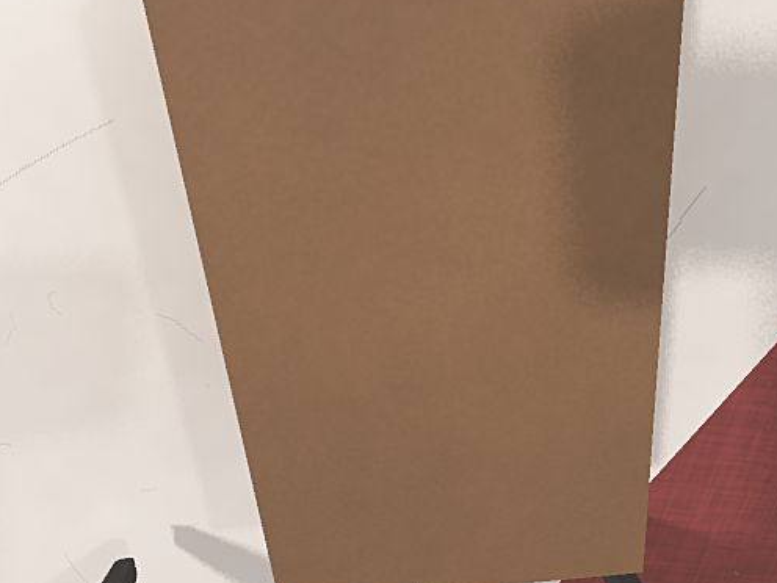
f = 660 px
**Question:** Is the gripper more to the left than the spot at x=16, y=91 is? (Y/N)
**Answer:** N.

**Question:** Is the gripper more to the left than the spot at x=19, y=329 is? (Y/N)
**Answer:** N.

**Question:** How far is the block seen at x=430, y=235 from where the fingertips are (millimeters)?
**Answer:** 76 mm.

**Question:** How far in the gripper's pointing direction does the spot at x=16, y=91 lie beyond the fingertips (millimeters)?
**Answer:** 15 mm.

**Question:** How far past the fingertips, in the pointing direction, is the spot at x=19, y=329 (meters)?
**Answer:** 0.014 m.

